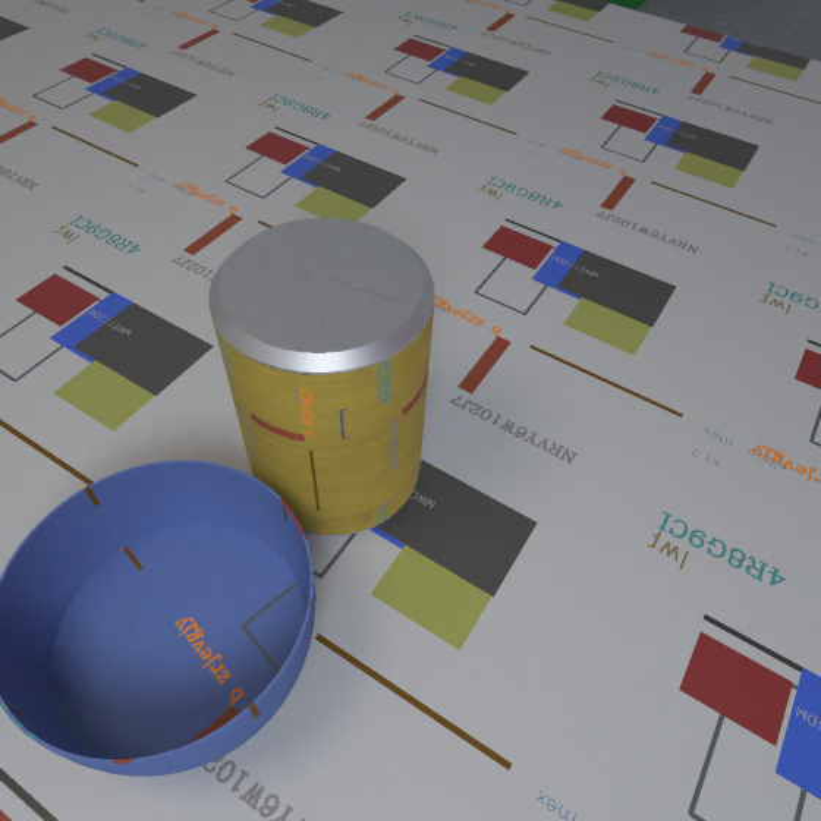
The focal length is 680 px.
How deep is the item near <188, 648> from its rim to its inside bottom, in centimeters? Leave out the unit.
4.0
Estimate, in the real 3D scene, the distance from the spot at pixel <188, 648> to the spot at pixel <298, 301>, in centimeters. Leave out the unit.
13.5
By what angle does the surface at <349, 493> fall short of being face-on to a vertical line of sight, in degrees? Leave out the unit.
90
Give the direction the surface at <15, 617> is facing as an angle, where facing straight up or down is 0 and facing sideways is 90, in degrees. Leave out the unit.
86
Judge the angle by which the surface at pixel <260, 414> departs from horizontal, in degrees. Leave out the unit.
90
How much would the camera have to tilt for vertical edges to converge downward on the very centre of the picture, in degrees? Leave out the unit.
38
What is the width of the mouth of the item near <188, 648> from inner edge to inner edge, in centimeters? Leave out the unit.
10.1
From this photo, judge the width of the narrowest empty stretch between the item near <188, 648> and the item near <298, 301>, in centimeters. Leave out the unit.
0.7
